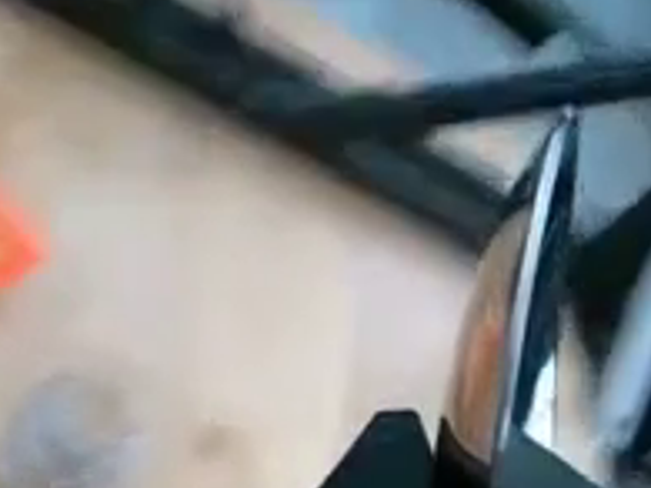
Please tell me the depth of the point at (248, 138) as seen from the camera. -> It's about 62.3 cm away.
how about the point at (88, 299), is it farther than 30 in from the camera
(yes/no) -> No
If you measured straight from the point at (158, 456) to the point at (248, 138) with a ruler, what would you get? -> My estimate is 23.6 cm.
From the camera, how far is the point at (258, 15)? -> Its depth is about 69.0 cm.
